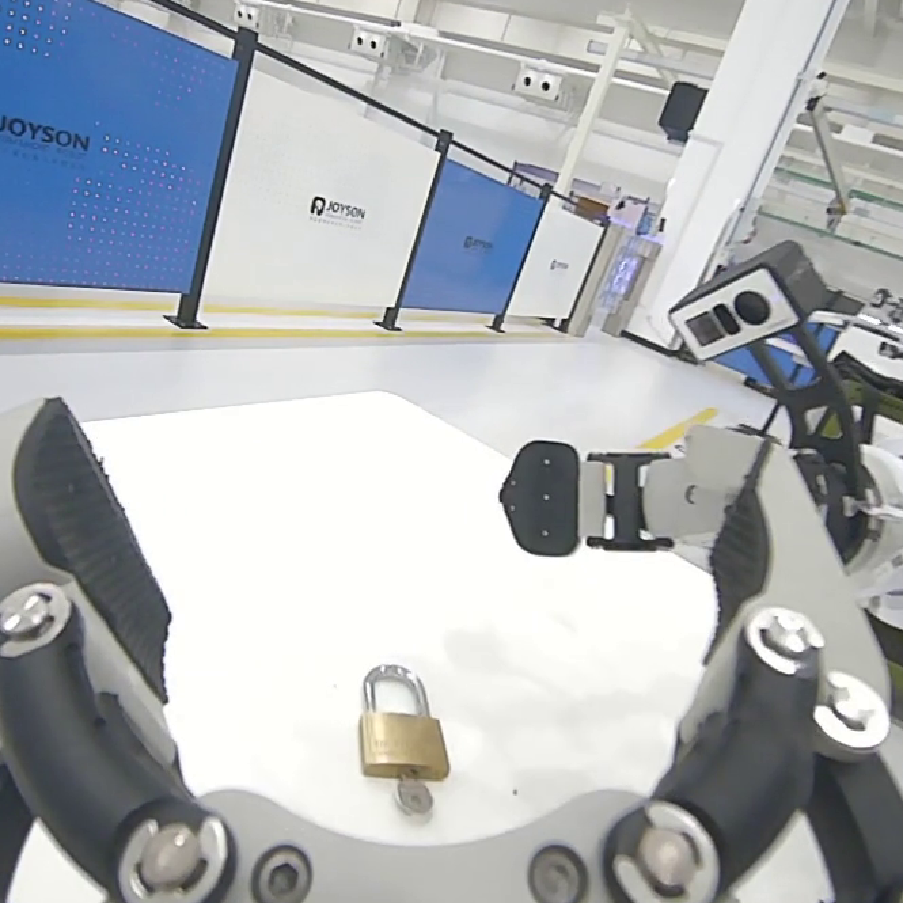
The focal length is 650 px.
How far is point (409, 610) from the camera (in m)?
0.47
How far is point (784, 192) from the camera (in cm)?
666.4
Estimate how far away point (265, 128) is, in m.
2.60
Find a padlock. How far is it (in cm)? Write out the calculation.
Pixel: (401, 746)
Edges: (360, 722), (437, 722)
Size in the image = 437 - 360 = 77 px
Real size ≈ 4.2 cm
Depth = focal length · real size / size in the image = 650 · 4.2 / 77 = 35.5 cm
